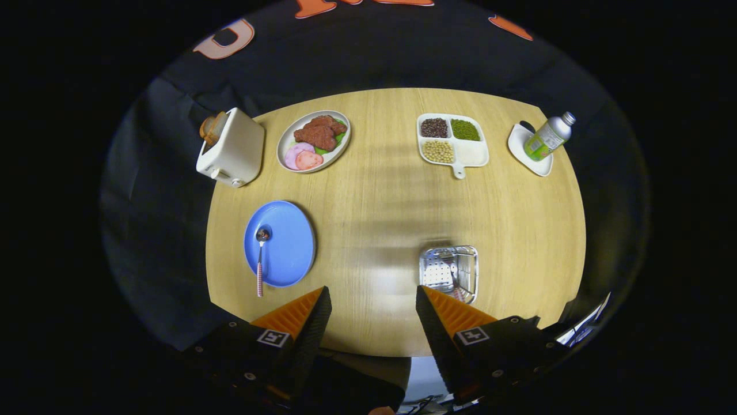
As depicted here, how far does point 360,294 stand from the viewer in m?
0.332

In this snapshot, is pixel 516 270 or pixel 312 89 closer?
pixel 516 270

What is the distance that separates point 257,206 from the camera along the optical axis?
42.5 cm

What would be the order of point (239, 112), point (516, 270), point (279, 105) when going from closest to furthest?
1. point (516, 270)
2. point (239, 112)
3. point (279, 105)

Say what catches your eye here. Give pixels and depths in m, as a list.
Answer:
- spoon (261, 259): 0.350 m
- square black-and-white marker (273, 338): 0.061 m
- blue plate (291, 242): 0.372 m

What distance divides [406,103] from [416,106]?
30mm

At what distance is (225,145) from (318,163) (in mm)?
242

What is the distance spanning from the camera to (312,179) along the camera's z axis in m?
0.406

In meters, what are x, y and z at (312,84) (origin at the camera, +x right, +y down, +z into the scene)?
(-0.236, -0.584, 0.535)

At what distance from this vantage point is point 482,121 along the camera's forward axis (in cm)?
36.2

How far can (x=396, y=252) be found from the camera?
0.336 metres

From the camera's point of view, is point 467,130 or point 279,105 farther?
point 279,105

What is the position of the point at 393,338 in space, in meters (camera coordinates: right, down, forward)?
(0.040, 0.282, 0.301)

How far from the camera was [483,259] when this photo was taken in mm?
304

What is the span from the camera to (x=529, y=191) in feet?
1.009

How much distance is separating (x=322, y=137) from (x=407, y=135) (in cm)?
19.5

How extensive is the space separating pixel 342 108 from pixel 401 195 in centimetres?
34.2

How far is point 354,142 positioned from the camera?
16.01 inches
